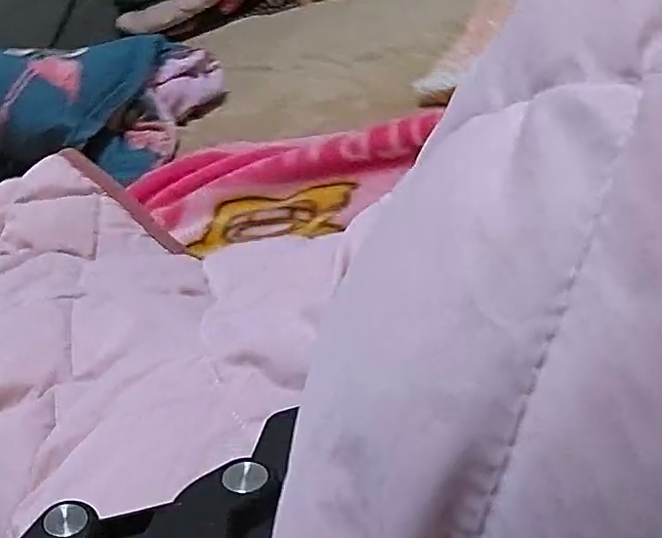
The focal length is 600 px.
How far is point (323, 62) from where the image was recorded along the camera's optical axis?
42.54 inches

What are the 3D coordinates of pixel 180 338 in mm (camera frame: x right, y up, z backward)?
(-45, -21, -173)

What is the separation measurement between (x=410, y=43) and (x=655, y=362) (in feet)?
3.412

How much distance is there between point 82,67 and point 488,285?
989 mm

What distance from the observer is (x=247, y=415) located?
5.64 inches

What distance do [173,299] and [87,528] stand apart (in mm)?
119

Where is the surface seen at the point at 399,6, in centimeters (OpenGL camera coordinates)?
(14.6, 60.7, -129.0)

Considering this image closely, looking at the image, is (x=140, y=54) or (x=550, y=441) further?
(x=140, y=54)

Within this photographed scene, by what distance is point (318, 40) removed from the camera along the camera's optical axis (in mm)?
1254

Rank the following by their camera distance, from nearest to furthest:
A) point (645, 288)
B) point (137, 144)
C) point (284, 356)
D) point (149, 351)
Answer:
point (645, 288)
point (284, 356)
point (149, 351)
point (137, 144)

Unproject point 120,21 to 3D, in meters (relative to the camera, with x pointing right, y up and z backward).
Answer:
(-0.818, 0.889, -2.012)

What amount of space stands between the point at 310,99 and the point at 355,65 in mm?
128

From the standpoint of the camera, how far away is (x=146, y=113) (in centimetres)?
96.7

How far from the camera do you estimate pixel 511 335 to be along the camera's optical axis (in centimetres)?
5.6

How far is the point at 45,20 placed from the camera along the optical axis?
5.638 feet

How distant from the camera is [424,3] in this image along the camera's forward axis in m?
1.243

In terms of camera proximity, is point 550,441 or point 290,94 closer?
point 550,441

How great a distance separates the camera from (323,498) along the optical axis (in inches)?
2.62

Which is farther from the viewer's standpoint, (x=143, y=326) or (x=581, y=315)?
(x=143, y=326)

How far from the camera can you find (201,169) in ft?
2.389

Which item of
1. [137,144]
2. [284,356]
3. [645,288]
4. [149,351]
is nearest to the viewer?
[645,288]

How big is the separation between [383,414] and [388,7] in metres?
1.394
